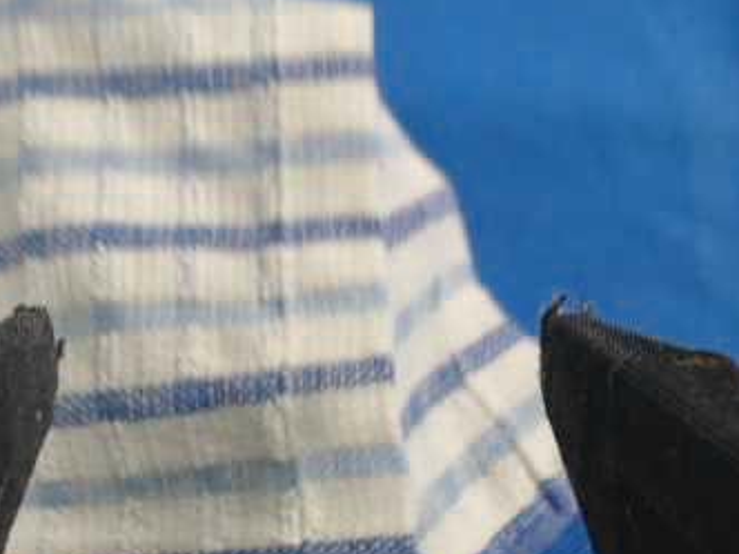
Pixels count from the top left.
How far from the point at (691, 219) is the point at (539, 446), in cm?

5 cm

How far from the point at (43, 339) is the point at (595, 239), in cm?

12 cm

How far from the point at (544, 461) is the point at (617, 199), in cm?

5 cm

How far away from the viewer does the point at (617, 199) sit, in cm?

25 cm

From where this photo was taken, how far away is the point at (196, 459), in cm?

21 cm

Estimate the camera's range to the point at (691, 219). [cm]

25 cm

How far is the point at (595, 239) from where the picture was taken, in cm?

25 cm

